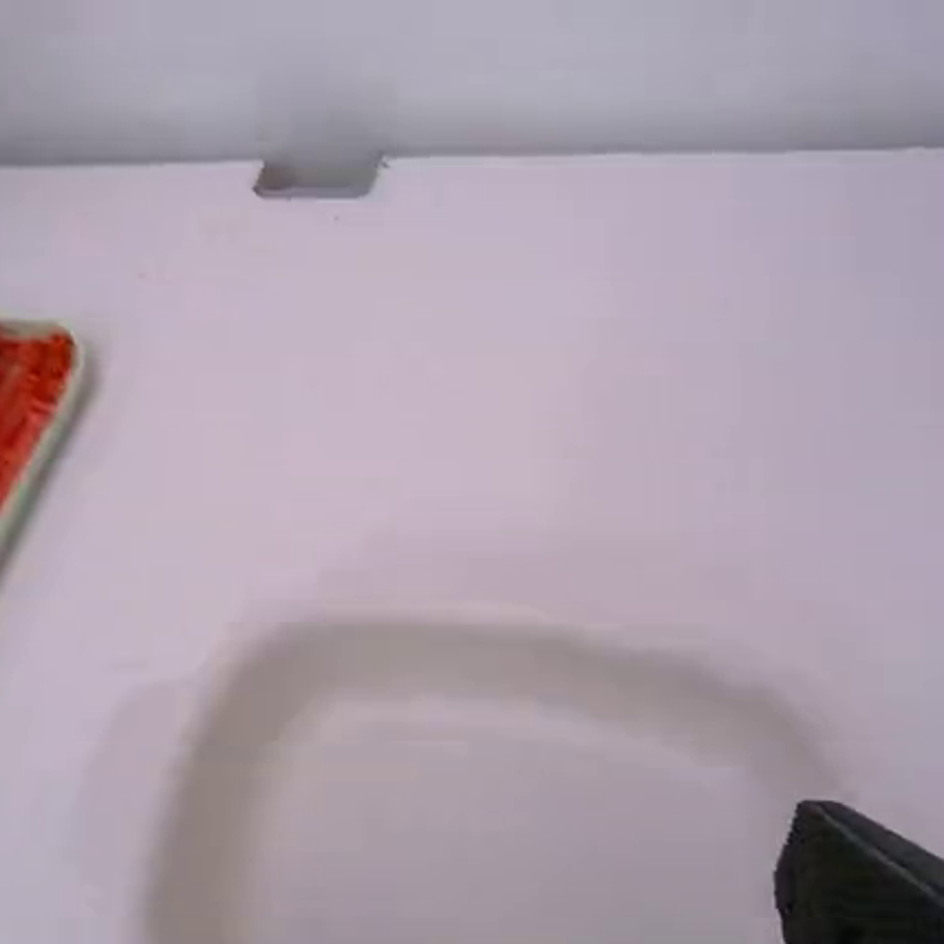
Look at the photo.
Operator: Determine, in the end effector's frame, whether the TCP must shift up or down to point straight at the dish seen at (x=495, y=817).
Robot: down
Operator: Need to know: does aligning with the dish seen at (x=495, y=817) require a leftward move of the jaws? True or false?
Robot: false
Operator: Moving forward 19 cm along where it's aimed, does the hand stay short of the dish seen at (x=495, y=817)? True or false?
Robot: false
